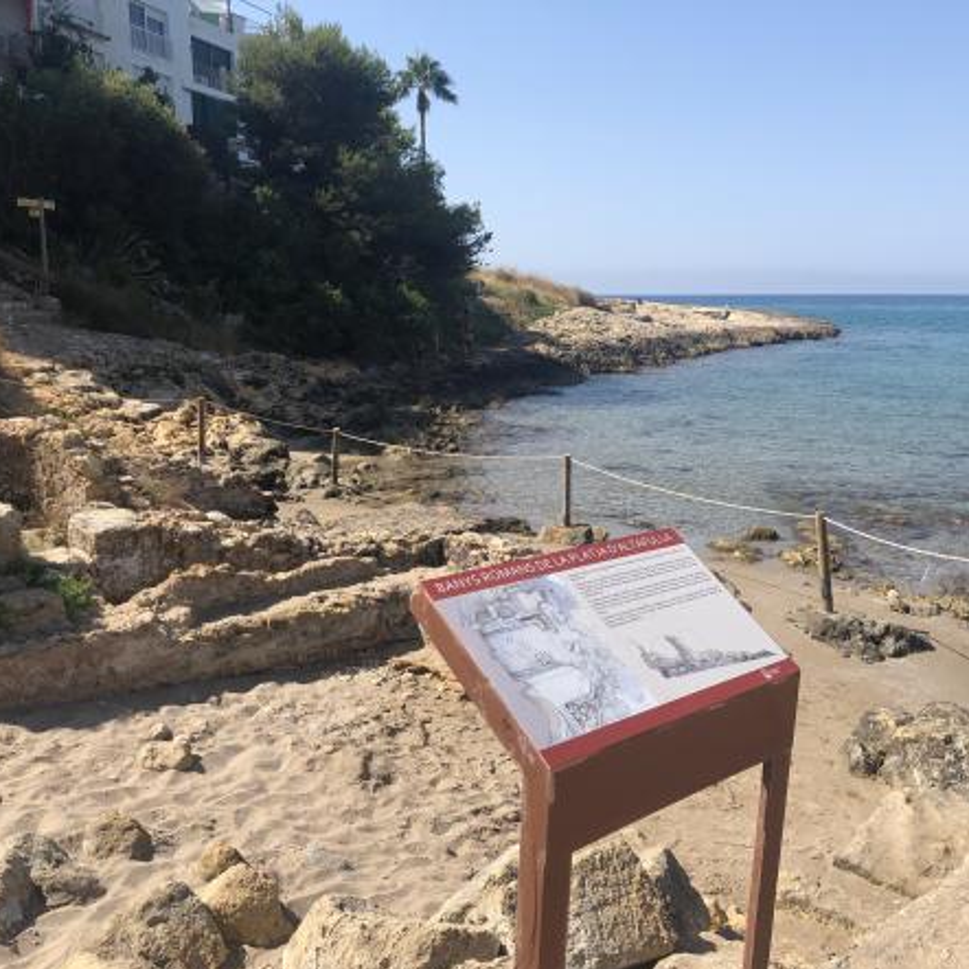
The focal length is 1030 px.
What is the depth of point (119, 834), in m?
4.965
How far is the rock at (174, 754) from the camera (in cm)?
593.0
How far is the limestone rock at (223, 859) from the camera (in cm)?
473.8
